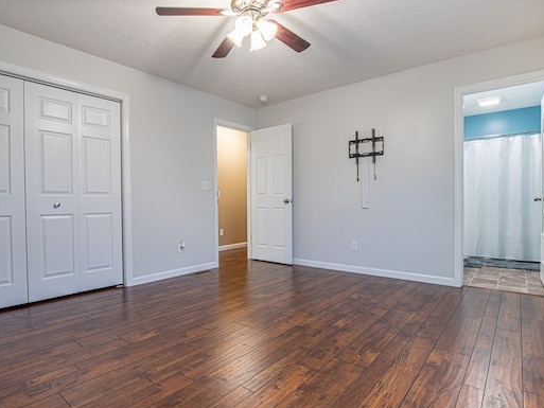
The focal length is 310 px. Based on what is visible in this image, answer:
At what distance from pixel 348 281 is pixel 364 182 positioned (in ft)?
4.14

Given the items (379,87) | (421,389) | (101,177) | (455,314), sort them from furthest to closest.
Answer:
(379,87)
(101,177)
(455,314)
(421,389)

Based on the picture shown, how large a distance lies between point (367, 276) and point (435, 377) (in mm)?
2302

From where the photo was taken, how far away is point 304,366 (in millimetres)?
1788

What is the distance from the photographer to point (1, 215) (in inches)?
102

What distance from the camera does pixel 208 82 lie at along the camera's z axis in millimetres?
3911

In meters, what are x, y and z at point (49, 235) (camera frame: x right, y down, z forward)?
(-2.14, 0.30, 2.87)

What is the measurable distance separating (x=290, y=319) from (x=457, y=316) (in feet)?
4.45

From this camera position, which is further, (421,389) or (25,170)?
(25,170)

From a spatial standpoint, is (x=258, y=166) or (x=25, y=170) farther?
(x=258, y=166)

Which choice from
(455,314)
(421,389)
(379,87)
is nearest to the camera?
(421,389)

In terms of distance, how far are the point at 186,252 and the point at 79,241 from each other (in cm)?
130

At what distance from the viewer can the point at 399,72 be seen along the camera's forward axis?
3.81 m

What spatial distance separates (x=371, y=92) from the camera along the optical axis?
4023mm

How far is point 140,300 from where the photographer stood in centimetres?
294

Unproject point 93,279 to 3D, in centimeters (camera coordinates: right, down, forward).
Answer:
(-189, 80, 320)

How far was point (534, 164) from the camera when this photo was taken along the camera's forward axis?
4991 mm

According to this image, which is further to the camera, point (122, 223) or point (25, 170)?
point (122, 223)

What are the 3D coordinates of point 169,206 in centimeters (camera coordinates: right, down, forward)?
(-129, 3, 384)

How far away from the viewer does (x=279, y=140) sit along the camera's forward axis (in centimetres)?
472

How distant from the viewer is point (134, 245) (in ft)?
11.4

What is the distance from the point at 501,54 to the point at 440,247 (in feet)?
6.65

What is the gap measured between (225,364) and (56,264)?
218 centimetres
